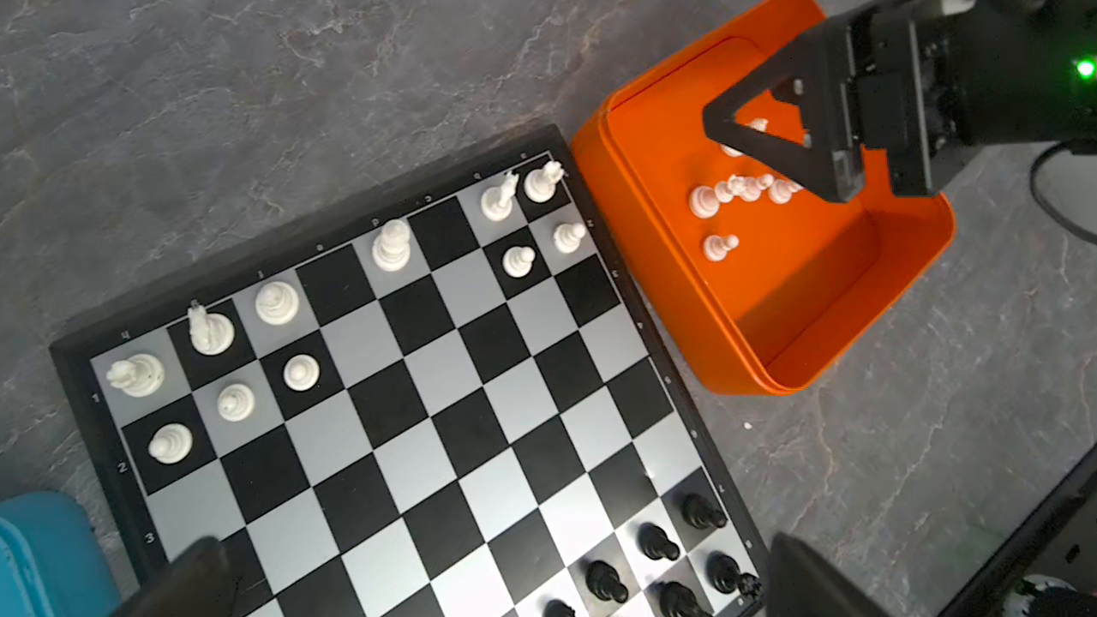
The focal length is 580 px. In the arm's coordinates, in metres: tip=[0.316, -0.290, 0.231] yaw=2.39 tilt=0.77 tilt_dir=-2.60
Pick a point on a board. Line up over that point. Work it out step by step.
Board: at (417, 495)
Spot straight below the gripper: (389, 458)
Gap right in the image ≈ 0.016 m
Gap up in the image ≈ -0.017 m
Image right, in the arm's axes = (cos(yaw), sin(yaw)) = (cos(2.39), sin(2.39)) = (-0.731, 0.683)
Image up, in the arm's axes = (-sin(yaw), cos(yaw)) = (-0.683, -0.731)
Move = gap right × image right + gap up × image up = 0.016 × (-0.731, 0.683) + (-0.017) × (-0.683, -0.731) = (0.000, 0.023) m
Goal = tip + move = (0.316, -0.290) + (0.000, 0.023) = (0.316, -0.267) m
Distance to move = √(0.000² + 0.023²) = 0.023 m
Lined up to begin with (within 0.02 m)? 0.023 ≥ 0.02, so no
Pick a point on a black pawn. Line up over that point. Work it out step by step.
Black pawn: at (657, 545)
Spot straight below the gripper: (389, 458)
Gap right in the image ≈ 0.141 m
Gap up in the image ≈ -0.044 m
Image right, in the arm's axes = (cos(yaw), sin(yaw)) = (cos(2.39), sin(2.39)) = (-0.731, 0.683)
Image up, in the arm's axes = (-sin(yaw), cos(yaw)) = (-0.683, -0.731)
Move = gap right × image right + gap up × image up = 0.141 × (-0.731, 0.683) + (-0.044) × (-0.683, -0.731) = (-0.073, 0.128) m
Goal = tip + move = (0.316, -0.290) + (-0.073, 0.128) = (0.243, -0.162) m
Distance to move = √((-0.073)² + 0.128²) = 0.147 m
Lined up to begin with (within 0.02 m)? 0.147 ≥ 0.02, so no
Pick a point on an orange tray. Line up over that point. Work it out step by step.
Orange tray: at (766, 314)
Spot straight below the gripper: (389, 458)
Gap right in the image ≈ 0.241 m
Gap up in the image ≈ 0.076 m
Image right, in the arm's axes = (cos(yaw), sin(yaw)) = (cos(2.39), sin(2.39)) = (-0.731, 0.683)
Image up, in the arm's axes = (-sin(yaw), cos(yaw)) = (-0.683, -0.731)
Move = gap right × image right + gap up × image up = 0.241 × (-0.731, 0.683) + 0.076 × (-0.683, -0.731) = (-0.228, 0.109) m
Goal = tip + move = (0.316, -0.290) + (-0.228, 0.109) = (0.088, -0.181) m
Distance to move = √((-0.228)² + 0.109²) = 0.253 m
Lined up to begin with (within 0.02 m)? 0.253 ≥ 0.02, so no
